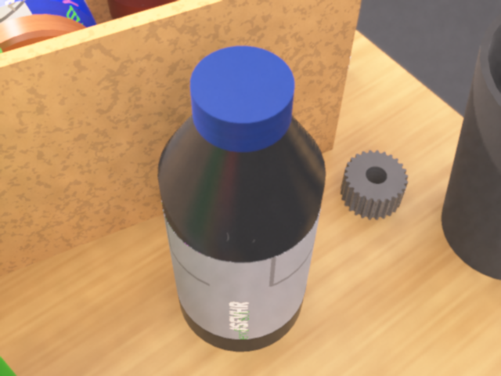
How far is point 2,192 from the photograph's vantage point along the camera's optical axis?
0.263m

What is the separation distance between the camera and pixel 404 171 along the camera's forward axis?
32.3 cm

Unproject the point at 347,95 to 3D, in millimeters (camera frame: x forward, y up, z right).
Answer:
(372, 52, 55)

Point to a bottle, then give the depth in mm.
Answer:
[241, 200], 202 mm

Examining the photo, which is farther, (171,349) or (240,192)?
(171,349)

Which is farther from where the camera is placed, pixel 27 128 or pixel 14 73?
pixel 27 128

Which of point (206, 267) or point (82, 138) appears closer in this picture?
point (206, 267)

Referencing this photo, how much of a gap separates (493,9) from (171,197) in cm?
167.0

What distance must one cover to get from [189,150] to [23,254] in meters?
0.135

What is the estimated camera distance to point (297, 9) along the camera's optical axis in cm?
25.7

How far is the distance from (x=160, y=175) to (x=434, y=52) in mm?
1489

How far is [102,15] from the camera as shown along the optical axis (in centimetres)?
40.2

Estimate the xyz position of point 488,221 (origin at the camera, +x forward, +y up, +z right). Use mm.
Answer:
(275, -14, 98)

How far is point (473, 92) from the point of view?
251 mm

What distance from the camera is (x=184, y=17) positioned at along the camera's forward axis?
234 millimetres

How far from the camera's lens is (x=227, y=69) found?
0.631 feet

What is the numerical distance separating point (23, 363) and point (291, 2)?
0.611ft

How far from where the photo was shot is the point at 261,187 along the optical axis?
20.1 centimetres
